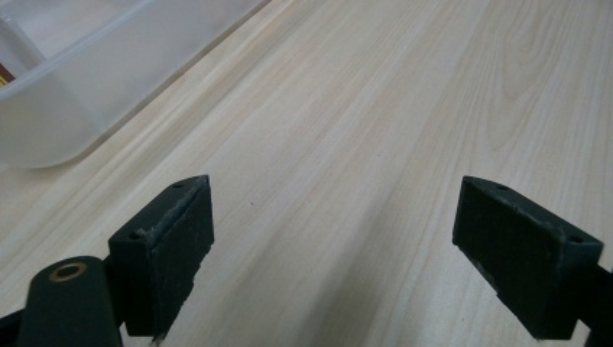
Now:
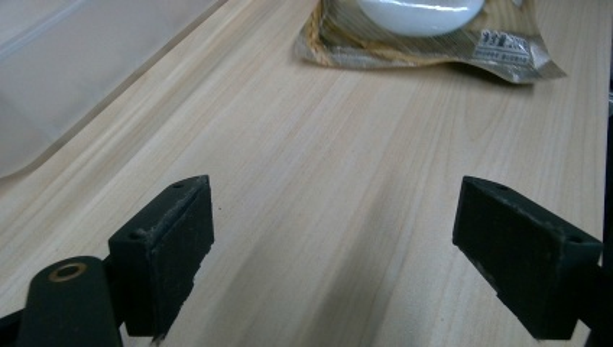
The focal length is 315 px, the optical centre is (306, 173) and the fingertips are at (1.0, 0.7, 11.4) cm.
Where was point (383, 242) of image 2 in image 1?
[406, 243]
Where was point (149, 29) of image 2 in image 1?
[191, 34]
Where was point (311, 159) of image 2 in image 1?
[338, 161]
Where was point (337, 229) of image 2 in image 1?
[362, 228]
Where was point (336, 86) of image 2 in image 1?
[362, 93]
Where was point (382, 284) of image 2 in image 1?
[404, 283]
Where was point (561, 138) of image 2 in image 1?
[583, 151]
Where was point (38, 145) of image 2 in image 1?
[88, 136]
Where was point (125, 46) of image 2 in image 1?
[169, 49]
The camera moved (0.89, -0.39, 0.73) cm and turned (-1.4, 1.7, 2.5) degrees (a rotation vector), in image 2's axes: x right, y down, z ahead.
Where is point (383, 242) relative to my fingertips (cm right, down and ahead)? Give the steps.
Same point in image 1: (406, 243)
Lens distortion: small
Without the rotation = (406, 243) rotated by (1.4, -1.7, -2.5) degrees = (398, 230)
Disparity in x = 398 − 383 = 15 px
Pixels from centre = 398 − 306 = 92 px
Depth = (focal length × move right − pixels from centre × move ahead) / disparity = (315 × 0.89 − 92 × 0.73) / 15 = (280.35 − 67.16) / 15 = 213.19 / 15 = 14.2 cm
Right of the camera = (x − centre x) × depth / focal length = (383 − 306) × 14.2 / 315 = 3.5 cm
Down from the camera = (y − centre y) × depth / focal length = (242 − 173) × 14.2 / 315 = 3.1 cm
Offset = (right, down, depth) − fingertips = (3.5, 3.1, 14.2) − (1.0, 0.7, 11.4) = (2.5, 2.4, 2.8) cm
If I closed now, would that point be between the fingertips? no
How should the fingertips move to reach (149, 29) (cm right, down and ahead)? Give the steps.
Same point in image 1: (191, 34)
Lens distortion: small
Without the rotation = (191, 34) rotated by (1.4, -1.7, -2.5) degrees = (173, 29)
Disparity in x = 173 − 149 = 24 px
Pixels from centre = 173 − 306 = -133 px
Depth = (focal length × move right − pixels from centre × move ahead) / disparity = (315 × 0.89 − (-133) × 0.73) / 24 = (280.35 − (-97.09)) / 24 = 377.44 / 24 = 15.7 cm
Right of the camera = (x − centre x) × depth / focal length = (149 − 306) × 15.7 / 315 = -7.8 cm
Down from the camera = (y − centre y) × depth / focal length = (29 − 173) × 15.7 / 315 = -7.2 cm
Offset = (right, down, depth) − fingertips = (-7.8, -7.2, 15.7) − (1.0, 0.7, 11.4) = (-8.8, -7.9, 4.3) cm
If I closed now, would that point be between the fingertips? no
